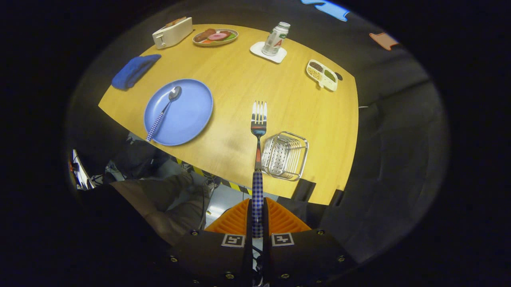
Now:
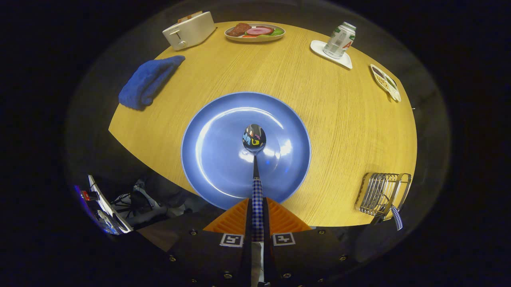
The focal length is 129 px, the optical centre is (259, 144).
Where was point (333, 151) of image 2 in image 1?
[228, 117]
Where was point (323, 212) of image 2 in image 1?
[218, 161]
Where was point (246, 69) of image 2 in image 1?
[192, 66]
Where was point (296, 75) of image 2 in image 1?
[222, 69]
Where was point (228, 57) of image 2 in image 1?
[185, 58]
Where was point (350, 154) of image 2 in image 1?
[244, 120]
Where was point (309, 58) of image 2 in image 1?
[241, 57]
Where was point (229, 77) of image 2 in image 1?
[180, 72]
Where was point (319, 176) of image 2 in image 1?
[215, 132]
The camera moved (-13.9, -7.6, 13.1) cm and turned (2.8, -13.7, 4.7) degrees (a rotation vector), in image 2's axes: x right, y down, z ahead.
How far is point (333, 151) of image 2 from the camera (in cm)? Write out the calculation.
Same point in image 1: (228, 117)
Lens distortion: too large to triangulate
Depth ≈ 20.4 cm
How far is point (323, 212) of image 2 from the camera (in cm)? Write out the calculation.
Same point in image 1: (218, 161)
Lens distortion: too large to triangulate
Depth ≈ 18.4 cm
